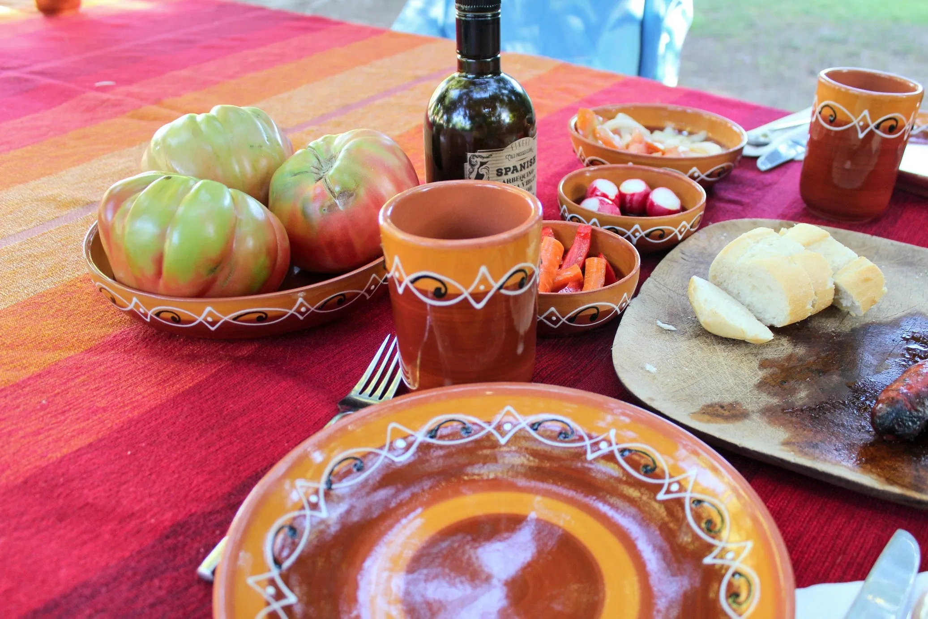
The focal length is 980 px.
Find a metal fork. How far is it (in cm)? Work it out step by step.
Position in the image: (345, 407)
Edges: (200, 576), (399, 352)
Apparent size = √((399 − 200)² + (576 − 352)²) = 300 px
Actual size ≈ 17.1 cm
Depth = focal length × actual size ÷ apparent size = 980 × 17.1 ÷ 300 = 55.9 cm
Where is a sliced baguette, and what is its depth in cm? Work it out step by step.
Position in the image: (769, 289)
Edges: (710, 275), (811, 303)
Apparent size = √((811 − 710)² + (303 − 275)²) = 105 px
Actual size ≈ 6.5 cm
Depth = focal length × actual size ÷ apparent size = 980 × 6.5 ÷ 105 = 60.7 cm
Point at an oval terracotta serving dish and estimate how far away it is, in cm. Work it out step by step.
Position in the image: (239, 312)
Edges: (97, 290), (382, 290)
Apparent size = 382 − 97 = 285 px
Actual size ≈ 17.0 cm
Depth = focal length × actual size ÷ apparent size = 980 × 17.0 ÷ 285 = 58.5 cm
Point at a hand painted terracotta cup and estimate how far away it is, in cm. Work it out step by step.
Position in the image: (463, 281)
Edges: (459, 181), (468, 381)
Apparent size = √((468 − 459)² + (381 − 181)²) = 200 px
Actual size ≈ 10.7 cm
Depth = focal length × actual size ÷ apparent size = 980 × 10.7 ÷ 200 = 52.4 cm
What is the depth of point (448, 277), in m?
0.50
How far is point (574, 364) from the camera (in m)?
0.59
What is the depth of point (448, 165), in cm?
67.3
